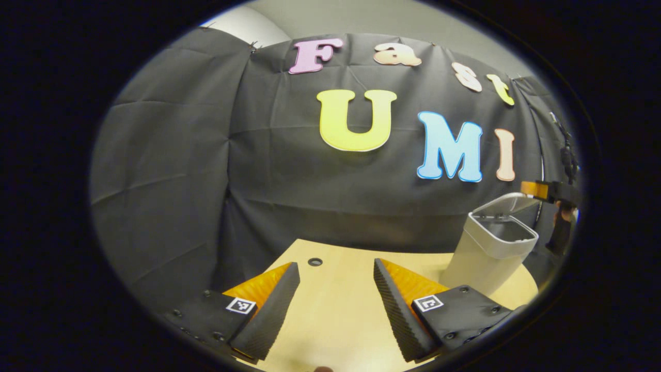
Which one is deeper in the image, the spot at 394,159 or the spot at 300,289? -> The spot at 394,159.
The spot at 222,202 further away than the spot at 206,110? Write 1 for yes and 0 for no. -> 1
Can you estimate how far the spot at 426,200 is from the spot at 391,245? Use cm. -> About 30.1 cm.
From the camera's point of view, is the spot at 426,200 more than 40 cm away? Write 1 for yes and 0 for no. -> 1
